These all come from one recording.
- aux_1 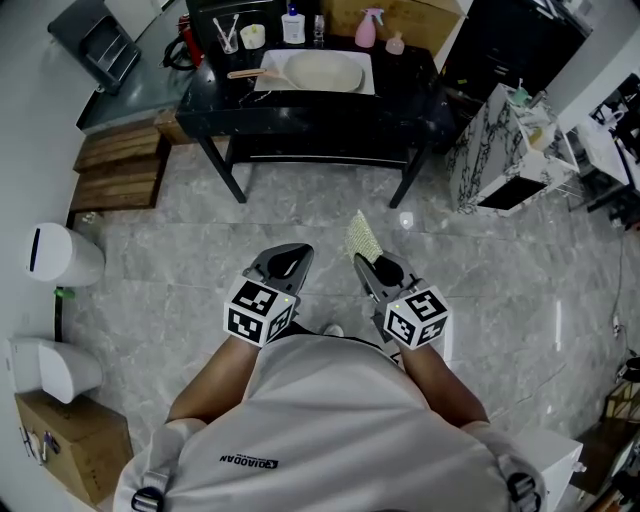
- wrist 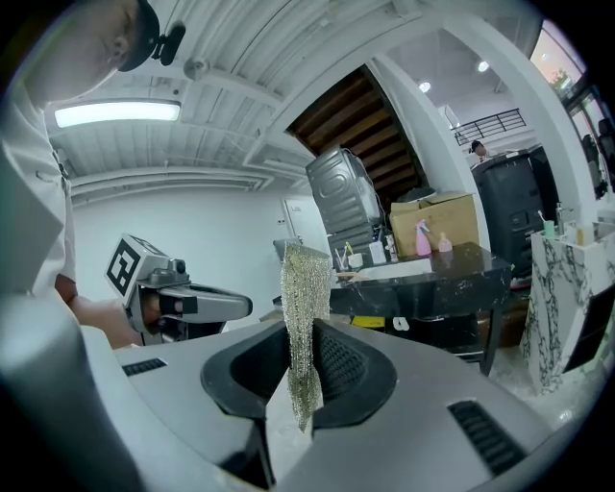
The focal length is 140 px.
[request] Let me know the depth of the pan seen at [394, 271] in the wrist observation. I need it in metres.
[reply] 0.8m.
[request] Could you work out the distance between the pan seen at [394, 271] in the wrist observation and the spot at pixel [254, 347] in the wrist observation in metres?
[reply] 0.9m.
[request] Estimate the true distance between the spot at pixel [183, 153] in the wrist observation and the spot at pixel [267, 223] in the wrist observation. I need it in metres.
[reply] 1.9m.
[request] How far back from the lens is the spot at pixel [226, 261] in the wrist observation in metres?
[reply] 2.1m.
